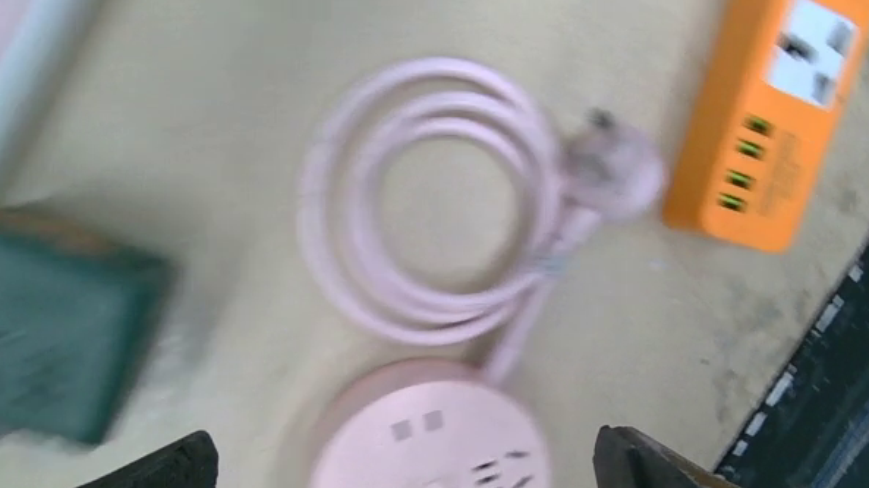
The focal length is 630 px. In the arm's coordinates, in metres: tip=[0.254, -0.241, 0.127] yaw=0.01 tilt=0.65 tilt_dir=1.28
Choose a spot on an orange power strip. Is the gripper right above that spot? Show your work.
Orange power strip: at (799, 19)
Where the gripper would land: (362, 328)
Offset right in the image ≈ 0.168 m
Offset up in the image ≈ 0.124 m
Image right, in the arm's axes = (cos(yaw), sin(yaw)) = (cos(0.01), sin(0.01)) = (1.000, 0.010)
Image up, in the arm's axes = (-sin(yaw), cos(yaw)) = (-0.010, 1.000)
Move = offset right × image right + offset up × image up = 0.168 × (1.000, 0.010) + 0.124 × (-0.010, 1.000) = (0.167, 0.126) m
New position = tip + move = (0.254, -0.241) + (0.167, 0.126) = (0.421, -0.115) m
Length of the move = √(0.167² + 0.126²) = 0.209 m
Lined up (within 0.02 m)? 0.209 ≥ 0.02, so no
